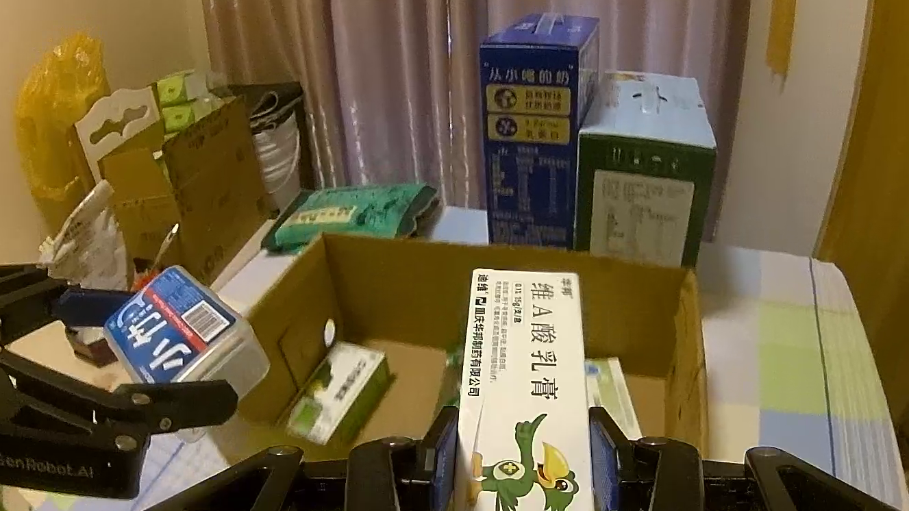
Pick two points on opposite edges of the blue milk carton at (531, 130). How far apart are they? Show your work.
Actual span ≈ 8.7 cm
Endpoints: (483, 130), (577, 130)
Span in the image = 577 - 483 = 94 px
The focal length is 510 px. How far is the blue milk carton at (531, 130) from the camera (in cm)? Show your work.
Distance from the camera = focal length × actual span / span in the image = 510 × 8.7 / 94 = 47.2 cm
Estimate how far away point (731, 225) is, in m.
1.197
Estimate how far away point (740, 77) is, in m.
1.194
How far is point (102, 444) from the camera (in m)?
0.101
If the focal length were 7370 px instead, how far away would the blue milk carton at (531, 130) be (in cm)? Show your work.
Distance from the camera = focal length × actual span / span in the image = 7370 × 8.7 / 94 = 682.1 cm
